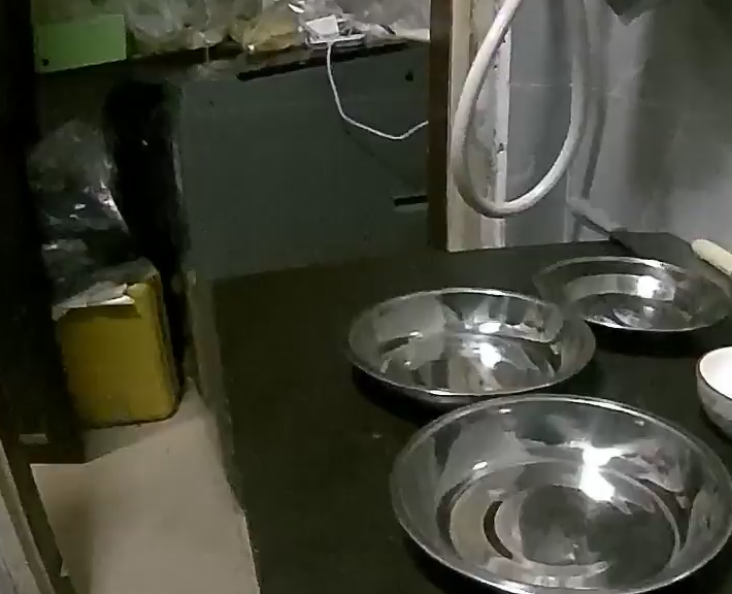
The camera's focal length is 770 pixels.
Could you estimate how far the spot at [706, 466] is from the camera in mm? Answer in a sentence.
From the lens, the spot at [706, 466] is about 352 mm away.
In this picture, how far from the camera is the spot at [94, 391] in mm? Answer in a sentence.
The spot at [94, 391] sits 1854 mm from the camera.
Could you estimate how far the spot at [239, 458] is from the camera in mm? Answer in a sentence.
In this image, the depth of the spot at [239, 458] is roughly 438 mm.
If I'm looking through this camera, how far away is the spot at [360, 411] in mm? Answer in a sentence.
In camera coordinates, the spot at [360, 411] has a depth of 477 mm.
